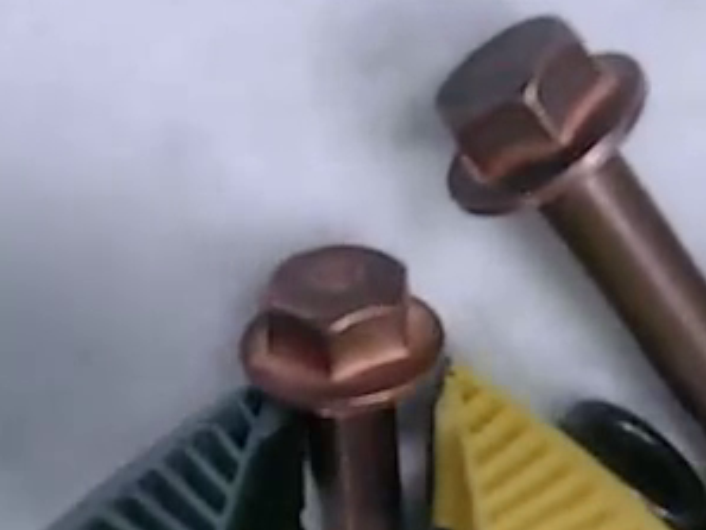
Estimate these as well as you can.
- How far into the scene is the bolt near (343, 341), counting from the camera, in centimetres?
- 10.3 cm
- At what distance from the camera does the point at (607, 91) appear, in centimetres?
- 9.5 cm
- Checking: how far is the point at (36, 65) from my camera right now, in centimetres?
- 10.8 cm
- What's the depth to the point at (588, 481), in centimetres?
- 10.5 cm
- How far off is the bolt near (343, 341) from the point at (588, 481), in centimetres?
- 2.8 cm
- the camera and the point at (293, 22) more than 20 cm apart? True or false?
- False
